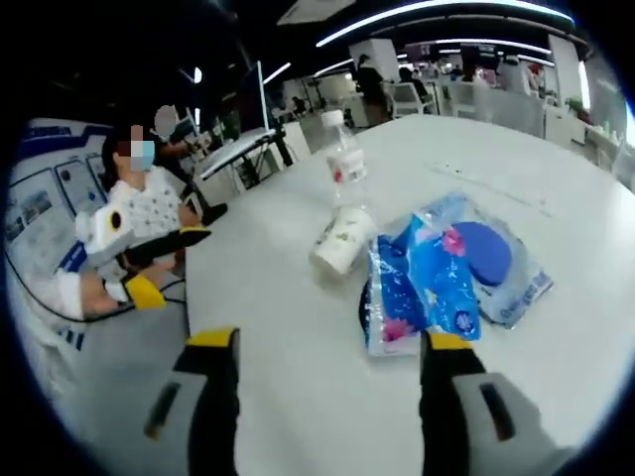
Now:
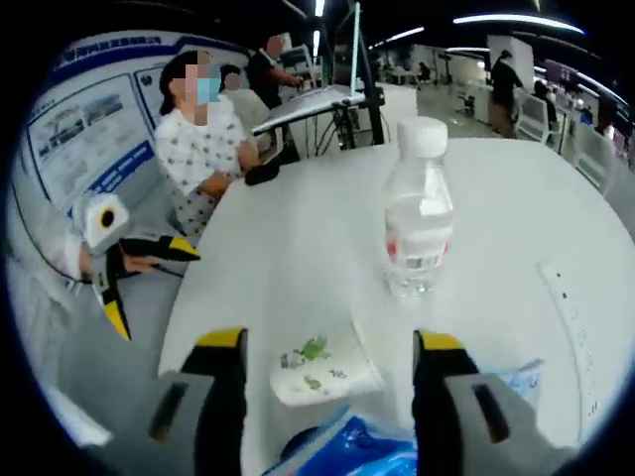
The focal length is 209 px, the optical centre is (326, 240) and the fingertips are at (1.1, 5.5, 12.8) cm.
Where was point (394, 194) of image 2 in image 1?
[326, 151]
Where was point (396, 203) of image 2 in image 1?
[330, 151]
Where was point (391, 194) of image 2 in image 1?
[324, 152]
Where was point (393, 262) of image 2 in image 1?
[341, 182]
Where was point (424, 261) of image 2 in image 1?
[357, 173]
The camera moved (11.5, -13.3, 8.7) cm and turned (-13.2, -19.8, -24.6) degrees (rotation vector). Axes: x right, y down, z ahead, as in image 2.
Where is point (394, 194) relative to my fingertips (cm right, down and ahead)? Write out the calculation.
Match in image 1: (326, 151)
Lens distortion: too large to triangulate
Depth by eye ≈ 14.3 cm
Right of the camera ≈ 4.9 cm
Down from the camera ≈ -3.3 cm
From the fingertips = (right, down, depth) - fingertips = (4.9, -3.3, 14.3) - (1.1, 5.5, 12.8) = (3.8, -8.8, 1.5) cm
Would closing now pinch that exact spot? no
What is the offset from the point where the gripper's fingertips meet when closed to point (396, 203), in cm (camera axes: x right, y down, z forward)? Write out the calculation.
Match in image 1: (330, 151)
Lens distortion: too large to triangulate
Depth by eye ≈ 14.2 cm
Right of the camera ≈ 5.0 cm
Down from the camera ≈ -2.6 cm
From the fingertips = (right, down, depth) - fingertips = (5.0, -2.6, 14.2) - (1.1, 5.5, 12.8) = (3.9, -8.1, 1.4) cm
Would closing now pinch that exact spot? no
